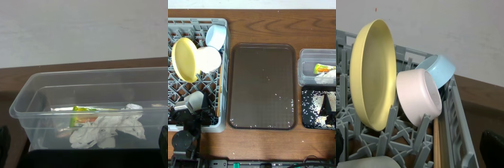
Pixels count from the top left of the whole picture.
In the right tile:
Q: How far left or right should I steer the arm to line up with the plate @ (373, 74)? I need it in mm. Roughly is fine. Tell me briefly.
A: Looks like 65 millimetres left.
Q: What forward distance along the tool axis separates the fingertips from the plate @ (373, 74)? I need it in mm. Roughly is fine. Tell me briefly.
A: Around 185 millimetres to go.
